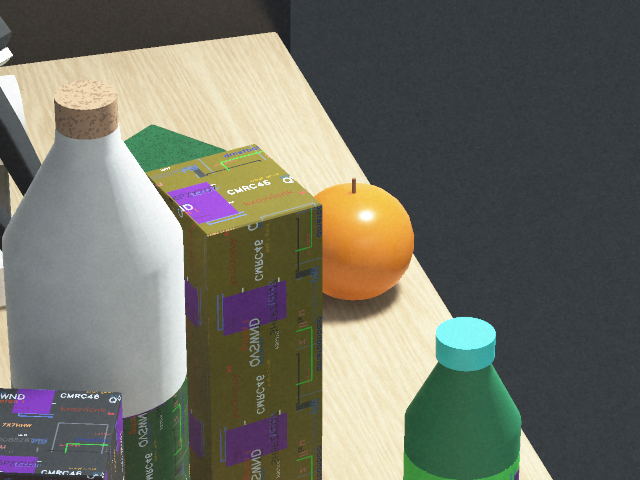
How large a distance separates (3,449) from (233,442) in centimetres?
24.7

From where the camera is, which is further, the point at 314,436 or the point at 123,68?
the point at 123,68

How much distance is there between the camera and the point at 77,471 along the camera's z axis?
124.4cm

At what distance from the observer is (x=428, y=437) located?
1392 millimetres

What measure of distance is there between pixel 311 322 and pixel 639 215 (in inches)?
89.29

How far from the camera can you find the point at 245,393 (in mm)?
1474

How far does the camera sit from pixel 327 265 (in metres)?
1.698

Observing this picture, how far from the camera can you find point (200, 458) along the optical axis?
1498 mm

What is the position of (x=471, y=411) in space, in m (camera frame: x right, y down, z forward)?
(0.076, 0.086, 1.385)

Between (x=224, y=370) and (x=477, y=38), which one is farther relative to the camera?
(x=477, y=38)

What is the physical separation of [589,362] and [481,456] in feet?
6.620

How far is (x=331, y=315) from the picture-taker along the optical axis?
1.719m

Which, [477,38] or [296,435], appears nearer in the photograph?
[296,435]

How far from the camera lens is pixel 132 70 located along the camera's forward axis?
2004mm

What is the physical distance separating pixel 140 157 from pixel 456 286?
1.732 metres

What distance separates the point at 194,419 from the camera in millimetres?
1491

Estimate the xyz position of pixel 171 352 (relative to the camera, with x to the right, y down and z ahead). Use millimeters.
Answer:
(-73, 55, 1352)
